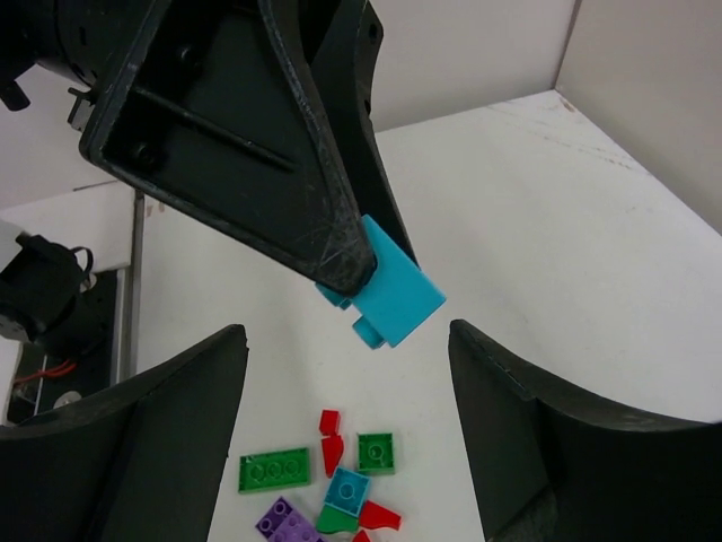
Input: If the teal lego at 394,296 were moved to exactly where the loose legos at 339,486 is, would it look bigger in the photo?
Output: No.
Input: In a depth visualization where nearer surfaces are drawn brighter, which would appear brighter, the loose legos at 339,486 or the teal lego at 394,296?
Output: The teal lego.
